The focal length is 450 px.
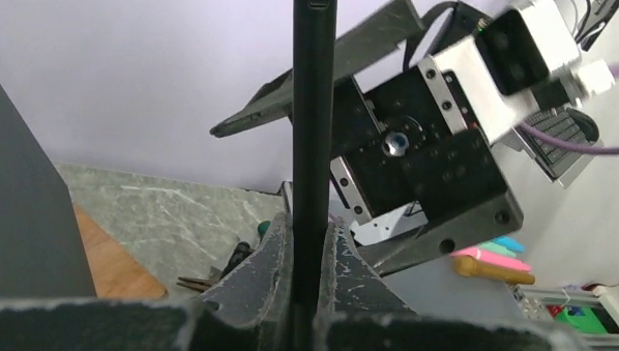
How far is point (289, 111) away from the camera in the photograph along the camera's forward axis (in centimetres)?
23.4

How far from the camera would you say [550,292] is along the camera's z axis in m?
1.021

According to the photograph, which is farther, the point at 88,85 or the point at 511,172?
the point at 511,172

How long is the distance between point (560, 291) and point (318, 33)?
1.161 metres

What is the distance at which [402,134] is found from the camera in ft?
0.866

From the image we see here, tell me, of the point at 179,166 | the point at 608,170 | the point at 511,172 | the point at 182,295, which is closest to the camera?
the point at 182,295

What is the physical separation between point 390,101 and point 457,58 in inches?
1.76

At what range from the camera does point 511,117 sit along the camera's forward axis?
239mm

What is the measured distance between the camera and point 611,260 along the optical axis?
1.766 meters

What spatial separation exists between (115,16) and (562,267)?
1.760 meters

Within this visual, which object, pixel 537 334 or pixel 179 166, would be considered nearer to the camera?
pixel 537 334

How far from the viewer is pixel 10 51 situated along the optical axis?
0.705 m

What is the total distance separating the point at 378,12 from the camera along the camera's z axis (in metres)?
0.232

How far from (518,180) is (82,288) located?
1203 mm

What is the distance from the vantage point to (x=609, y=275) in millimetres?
1838

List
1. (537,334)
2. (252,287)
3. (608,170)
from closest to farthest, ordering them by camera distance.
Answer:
(537,334) < (252,287) < (608,170)

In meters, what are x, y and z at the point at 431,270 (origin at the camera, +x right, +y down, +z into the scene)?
(0.258, 0.201, 0.931)

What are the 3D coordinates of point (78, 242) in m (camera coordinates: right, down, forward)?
(-0.316, 0.092, 0.630)

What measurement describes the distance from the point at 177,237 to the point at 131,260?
0.310ft

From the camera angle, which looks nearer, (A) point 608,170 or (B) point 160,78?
(B) point 160,78

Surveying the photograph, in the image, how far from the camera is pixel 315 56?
0.344 ft

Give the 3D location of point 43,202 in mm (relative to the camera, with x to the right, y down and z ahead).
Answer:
(-307, 31, 533)

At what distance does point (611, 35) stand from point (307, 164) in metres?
1.249
